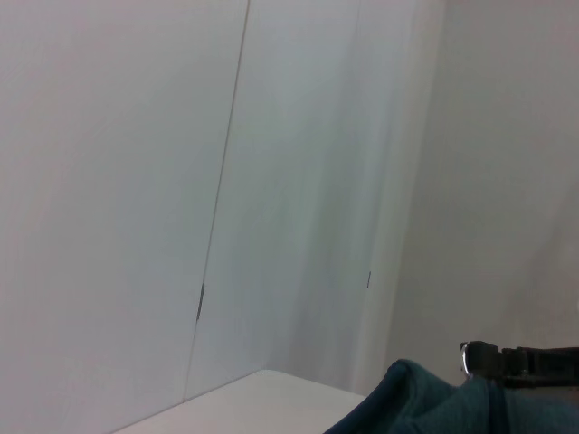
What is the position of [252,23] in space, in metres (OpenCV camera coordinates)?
(-0.037, -0.236, 0.663)

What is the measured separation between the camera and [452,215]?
5.231ft

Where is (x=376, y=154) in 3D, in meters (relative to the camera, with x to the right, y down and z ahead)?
(0.202, -0.143, 1.201)

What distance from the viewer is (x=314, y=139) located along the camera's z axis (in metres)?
0.88

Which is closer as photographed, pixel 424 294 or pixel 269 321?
pixel 269 321

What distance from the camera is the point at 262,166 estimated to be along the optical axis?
74.3cm

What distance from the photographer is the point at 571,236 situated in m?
1.51

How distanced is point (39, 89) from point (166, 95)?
0.15 metres

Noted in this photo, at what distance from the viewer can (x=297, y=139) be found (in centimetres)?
82.3

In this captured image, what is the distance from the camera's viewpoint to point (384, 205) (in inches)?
52.61

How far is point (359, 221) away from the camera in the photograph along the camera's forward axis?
3.847ft

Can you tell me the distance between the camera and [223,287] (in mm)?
706

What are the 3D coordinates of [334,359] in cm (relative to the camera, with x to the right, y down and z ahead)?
(10.8, 30.0, 118.4)

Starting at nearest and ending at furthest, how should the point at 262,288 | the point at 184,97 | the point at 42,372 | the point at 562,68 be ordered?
the point at 42,372, the point at 184,97, the point at 262,288, the point at 562,68

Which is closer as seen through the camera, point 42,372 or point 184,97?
point 42,372

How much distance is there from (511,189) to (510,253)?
0.18 metres

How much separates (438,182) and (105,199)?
1.27 m

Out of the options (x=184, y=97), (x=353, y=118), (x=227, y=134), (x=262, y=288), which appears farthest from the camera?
(x=353, y=118)

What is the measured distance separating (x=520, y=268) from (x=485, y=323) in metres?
0.18

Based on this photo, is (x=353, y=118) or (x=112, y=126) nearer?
(x=112, y=126)

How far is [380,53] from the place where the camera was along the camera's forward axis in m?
1.10

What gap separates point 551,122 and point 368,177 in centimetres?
66.7

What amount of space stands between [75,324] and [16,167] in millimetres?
153
